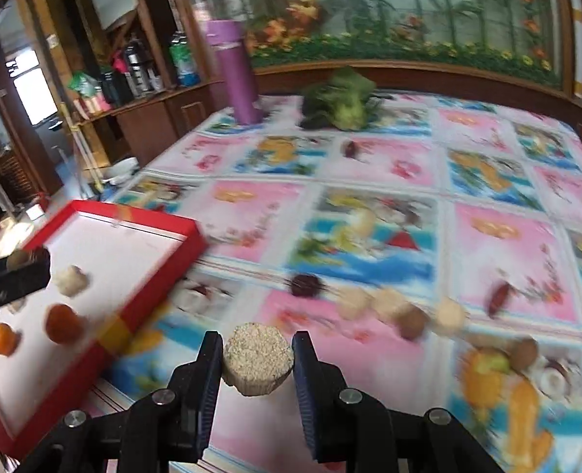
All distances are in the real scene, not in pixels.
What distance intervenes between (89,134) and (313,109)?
6.528ft

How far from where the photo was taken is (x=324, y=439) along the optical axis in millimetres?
60

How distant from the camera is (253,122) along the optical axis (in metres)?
0.56

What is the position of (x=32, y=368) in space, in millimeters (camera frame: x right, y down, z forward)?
(-226, 114, 171)

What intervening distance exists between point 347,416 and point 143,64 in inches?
79.42

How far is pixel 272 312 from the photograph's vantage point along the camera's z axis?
214 mm

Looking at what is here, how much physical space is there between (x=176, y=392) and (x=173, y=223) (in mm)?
228

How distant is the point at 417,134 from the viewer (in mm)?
422

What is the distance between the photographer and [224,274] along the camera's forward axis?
0.25 meters

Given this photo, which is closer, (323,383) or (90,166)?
(323,383)

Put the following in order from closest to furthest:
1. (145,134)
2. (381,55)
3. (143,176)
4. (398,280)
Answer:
1. (398,280)
2. (143,176)
3. (381,55)
4. (145,134)

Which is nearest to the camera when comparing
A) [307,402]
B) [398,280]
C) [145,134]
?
[307,402]

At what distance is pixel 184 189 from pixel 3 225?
398.6cm

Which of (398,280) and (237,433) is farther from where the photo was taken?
(398,280)

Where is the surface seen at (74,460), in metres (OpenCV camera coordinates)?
(-0.046, 0.048, 0.038)

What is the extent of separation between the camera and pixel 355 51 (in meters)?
1.14

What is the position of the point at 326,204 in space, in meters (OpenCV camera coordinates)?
(0.036, -0.033, 0.309)

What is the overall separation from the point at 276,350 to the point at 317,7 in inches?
54.70

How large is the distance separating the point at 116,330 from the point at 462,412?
0.24 m

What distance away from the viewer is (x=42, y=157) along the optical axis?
2561 millimetres

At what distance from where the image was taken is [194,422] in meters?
0.06

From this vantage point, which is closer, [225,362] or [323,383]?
[323,383]

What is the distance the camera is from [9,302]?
0.11 metres
